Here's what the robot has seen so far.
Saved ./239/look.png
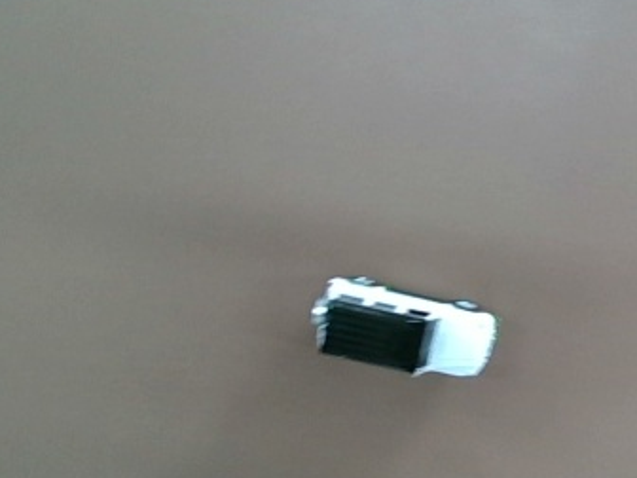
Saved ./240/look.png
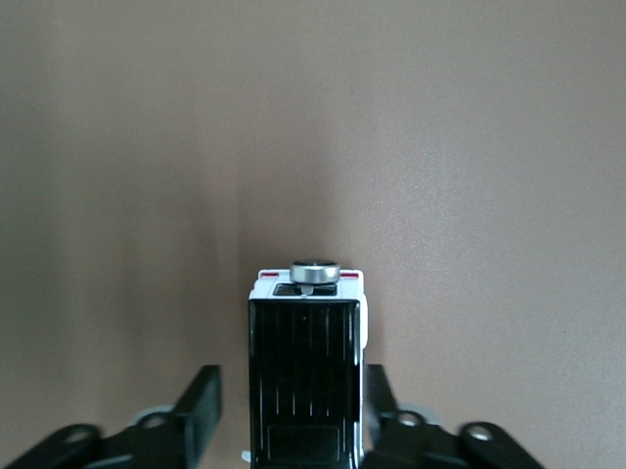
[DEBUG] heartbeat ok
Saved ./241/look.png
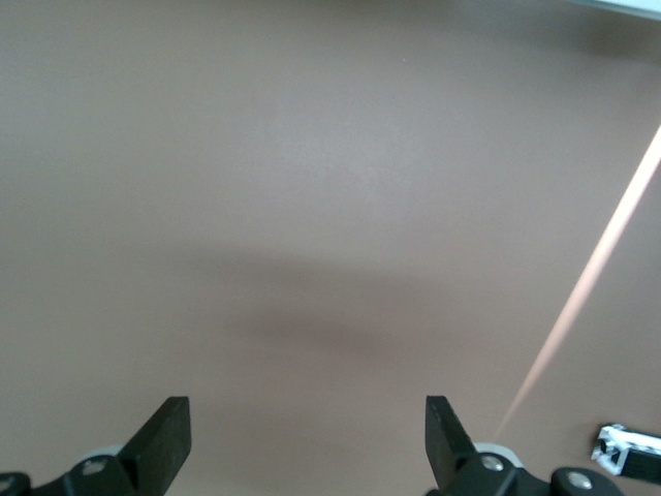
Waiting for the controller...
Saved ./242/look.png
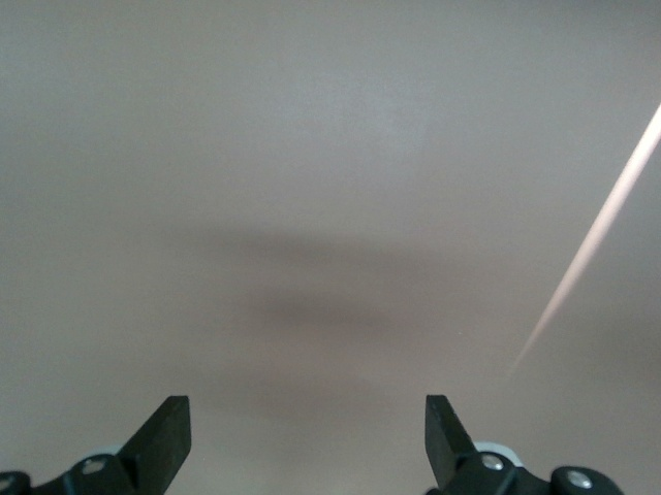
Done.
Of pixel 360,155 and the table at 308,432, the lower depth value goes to pixel 360,155.
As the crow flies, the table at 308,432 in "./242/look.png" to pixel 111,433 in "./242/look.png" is 29.9 cm.
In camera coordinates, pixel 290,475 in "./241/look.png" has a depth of 56.0 cm.
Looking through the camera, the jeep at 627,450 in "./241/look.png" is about 53.5 cm away.
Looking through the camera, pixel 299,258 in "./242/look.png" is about 54.0 cm away.
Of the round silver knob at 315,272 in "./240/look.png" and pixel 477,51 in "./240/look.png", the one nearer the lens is the round silver knob at 315,272 in "./240/look.png".
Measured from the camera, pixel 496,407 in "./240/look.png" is 19.2 cm away.
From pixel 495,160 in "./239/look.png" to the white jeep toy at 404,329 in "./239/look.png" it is 14.1 cm.
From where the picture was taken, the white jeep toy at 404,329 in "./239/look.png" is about 51.6 cm away.
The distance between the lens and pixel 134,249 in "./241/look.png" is 52.2 cm.
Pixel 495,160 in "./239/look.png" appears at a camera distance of 53.0 cm.
